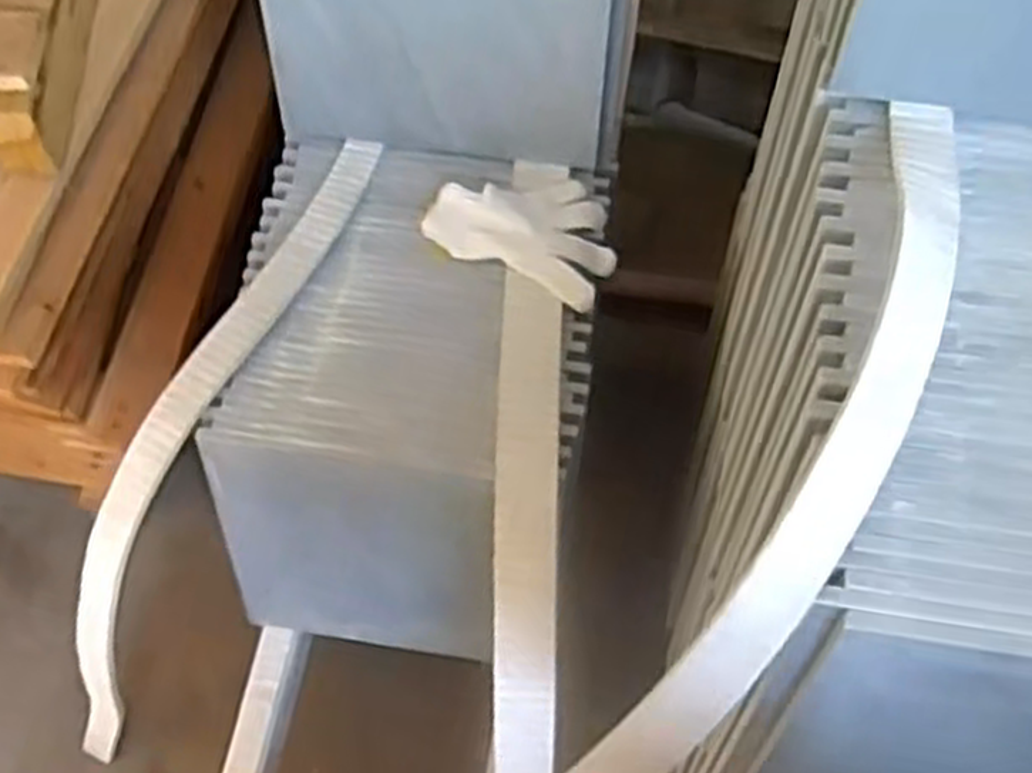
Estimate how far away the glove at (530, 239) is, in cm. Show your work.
Opposite edges: (441, 188), (616, 265)
Actual size ≈ 17.6 cm
Apparent size = √((616 − 441)² + (265 − 188)²) = 191 px
Focal length ≈ 1110 px
Depth = focal length × actual size / apparent size = 1110 × 17.6 / 191 = 102.3 cm
